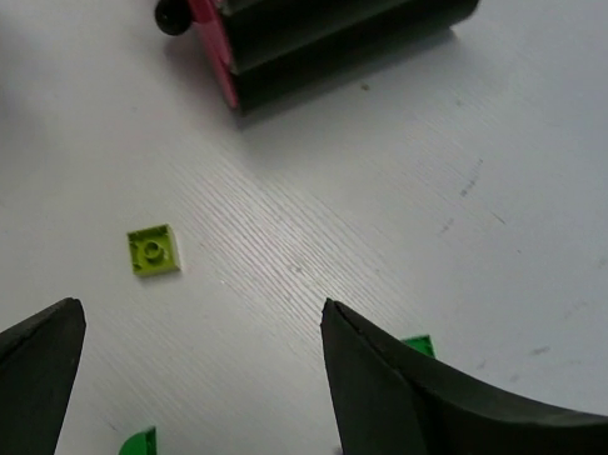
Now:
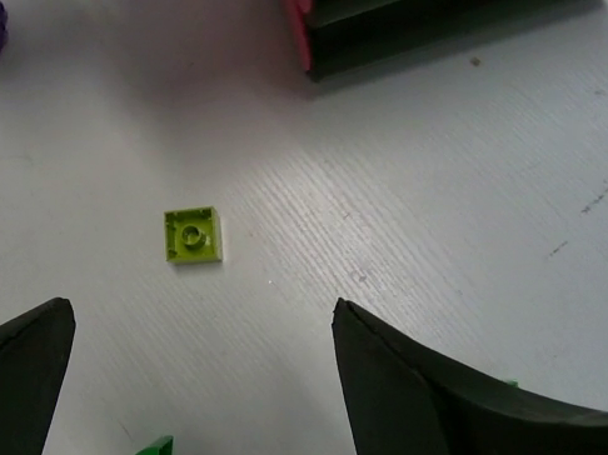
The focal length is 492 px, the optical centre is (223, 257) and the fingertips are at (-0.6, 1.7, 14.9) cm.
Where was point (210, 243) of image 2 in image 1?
[168, 255]
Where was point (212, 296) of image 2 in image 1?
[175, 300]
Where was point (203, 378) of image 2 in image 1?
[176, 372]
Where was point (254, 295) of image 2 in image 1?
[211, 295]
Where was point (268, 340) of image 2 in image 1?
[228, 333]
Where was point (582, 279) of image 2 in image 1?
[468, 248]
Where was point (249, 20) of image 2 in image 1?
[182, 71]
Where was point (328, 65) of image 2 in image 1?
[251, 101]
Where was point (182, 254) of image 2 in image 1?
[145, 267]
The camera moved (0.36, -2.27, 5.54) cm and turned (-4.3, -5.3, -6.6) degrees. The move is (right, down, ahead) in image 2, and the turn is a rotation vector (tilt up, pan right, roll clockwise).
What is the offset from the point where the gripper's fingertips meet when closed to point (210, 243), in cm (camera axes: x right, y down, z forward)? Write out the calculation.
Same point in image 1: (168, 255)
Lens distortion: small
Without the rotation = (168, 255) rotated by (4.3, 5.3, 6.6) degrees = (216, 214)
Disparity in y = 214 - 243 = -29 px
Pixels from centre = 214 - 257 = -43 px
Depth = (focal length * move down - pixels from centre * move ahead) / disparity = (492 * (-2.27) - (-43) * 5.54) / (-29) = (-1116.84 - (-238.22)) / (-29) = -878.62 / (-29) = 30.3 cm
Right of the camera = (x - centre x) * depth / focal length = (210 - 223) * 30.3 / 492 = -0.8 cm
Down from the camera = (y - centre y) * depth / focal length = (243 - 257) * 30.3 / 492 = -0.9 cm
From the fingertips = (right, down, depth) - fingertips = (-0.8, -0.9, 30.3) - (-0.6, 1.7, 14.9) = (-0.2, -2.6, 15.4) cm
If I closed now, would that point be between the fingertips? no
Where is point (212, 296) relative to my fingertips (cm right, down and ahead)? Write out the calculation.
Same point in image 1: (175, 300)
Lens distortion: small
Without the rotation = (175, 300) rotated by (4.3, 5.3, 6.6) degrees = (218, 260)
Disparity in y = 260 - 296 = -36 px
Pixels from centre = 260 - 257 = 3 px
Depth = (focal length * move down - pixels from centre * move ahead) / disparity = (492 * (-2.27) - 3 * 5.54) / (-36) = (-1116.84 - 16.62) / (-36) = -1133.46 / (-36) = 31.5 cm
Right of the camera = (x - centre x) * depth / focal length = (212 - 223) * 31.5 / 492 = -0.7 cm
Down from the camera = (y - centre y) * depth / focal length = (296 - 257) * 31.5 / 492 = 2.5 cm
From the fingertips = (right, down, depth) - fingertips = (-0.7, 2.5, 31.5) - (-0.6, 1.7, 14.9) = (-0.1, 0.8, 16.6) cm
If I closed now, would that point be between the fingertips? no
